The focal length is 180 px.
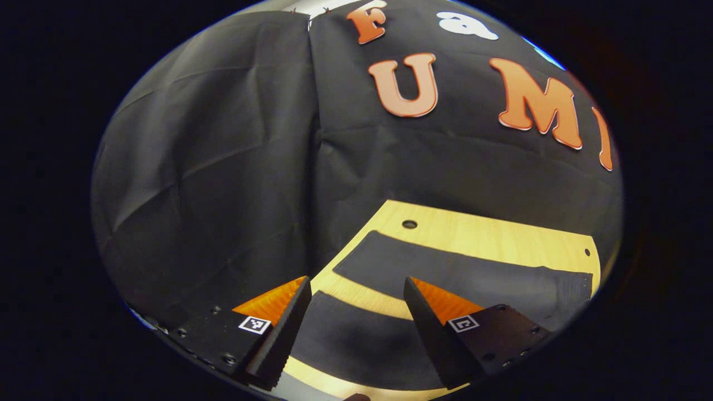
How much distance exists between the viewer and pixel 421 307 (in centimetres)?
9.7

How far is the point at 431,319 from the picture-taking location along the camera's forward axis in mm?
80

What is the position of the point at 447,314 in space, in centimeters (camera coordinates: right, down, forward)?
(5.5, 7.6, 7.7)

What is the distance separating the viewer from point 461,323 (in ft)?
0.200

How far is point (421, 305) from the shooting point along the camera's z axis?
9.8 centimetres

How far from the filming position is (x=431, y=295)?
4.13 inches

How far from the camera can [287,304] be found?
0.305 ft

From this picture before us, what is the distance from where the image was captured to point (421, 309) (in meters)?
0.096

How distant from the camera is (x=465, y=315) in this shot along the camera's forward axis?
0.232ft

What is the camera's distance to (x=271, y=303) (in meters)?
0.090
